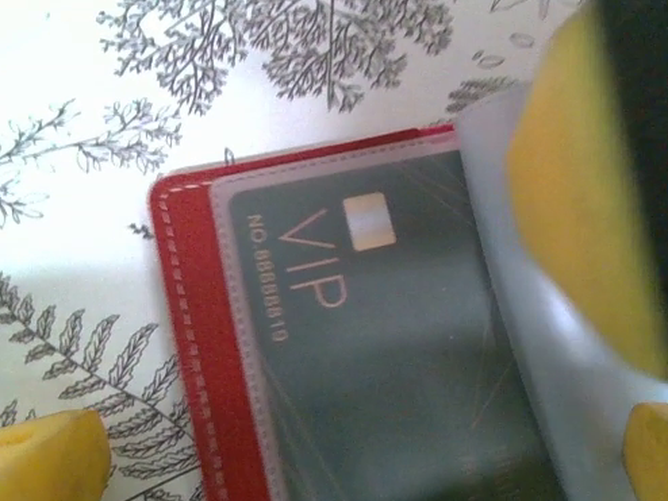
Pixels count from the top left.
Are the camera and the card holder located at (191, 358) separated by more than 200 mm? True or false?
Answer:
false
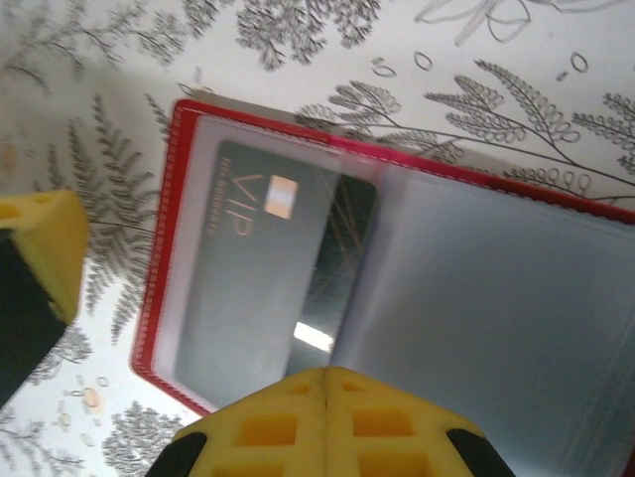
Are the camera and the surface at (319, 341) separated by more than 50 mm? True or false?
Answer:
true
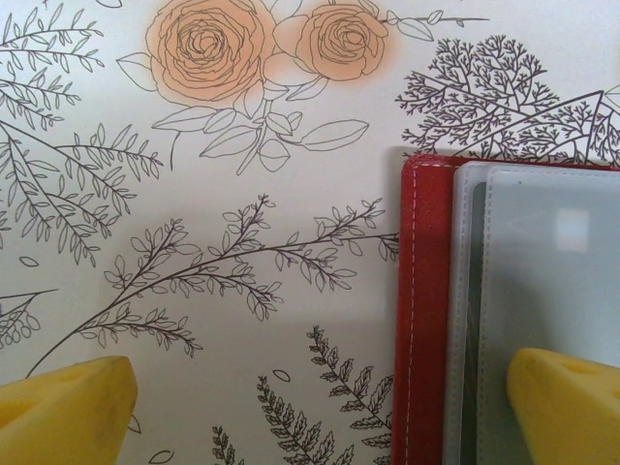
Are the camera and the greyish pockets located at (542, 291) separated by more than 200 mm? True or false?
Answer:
false
